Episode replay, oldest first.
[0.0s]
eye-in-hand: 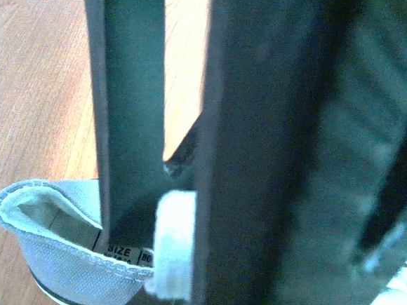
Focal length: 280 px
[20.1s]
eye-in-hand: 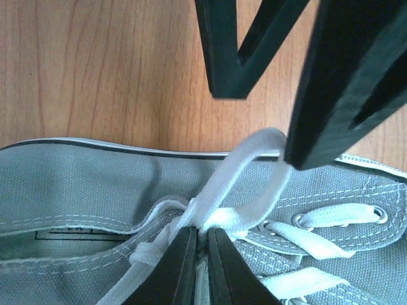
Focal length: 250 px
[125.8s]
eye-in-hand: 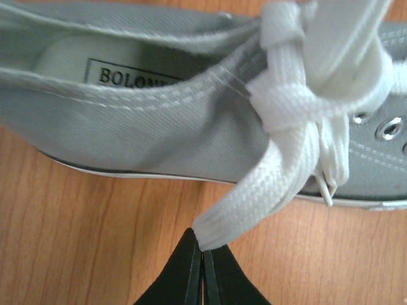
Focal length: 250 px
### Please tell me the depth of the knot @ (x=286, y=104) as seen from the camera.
~0.062 m.

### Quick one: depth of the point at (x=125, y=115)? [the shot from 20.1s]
~0.142 m.

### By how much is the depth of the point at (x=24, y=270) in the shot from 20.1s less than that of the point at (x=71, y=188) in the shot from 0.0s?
0.029 m.

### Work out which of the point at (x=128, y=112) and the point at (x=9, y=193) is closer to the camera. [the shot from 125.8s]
The point at (x=128, y=112).

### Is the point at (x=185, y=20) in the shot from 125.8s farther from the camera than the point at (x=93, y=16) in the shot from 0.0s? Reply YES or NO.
YES.

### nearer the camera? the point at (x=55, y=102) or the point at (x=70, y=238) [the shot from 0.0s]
The point at (x=70, y=238).

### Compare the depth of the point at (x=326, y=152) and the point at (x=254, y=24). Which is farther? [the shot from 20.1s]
The point at (x=254, y=24).

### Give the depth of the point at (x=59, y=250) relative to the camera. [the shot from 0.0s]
~0.093 m.

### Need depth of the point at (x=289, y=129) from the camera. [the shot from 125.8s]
~0.065 m.

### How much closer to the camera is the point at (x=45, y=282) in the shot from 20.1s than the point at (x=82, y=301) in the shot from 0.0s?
0.020 m.

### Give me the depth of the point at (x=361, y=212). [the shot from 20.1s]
~0.109 m.

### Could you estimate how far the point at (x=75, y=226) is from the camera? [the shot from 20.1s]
~0.095 m.

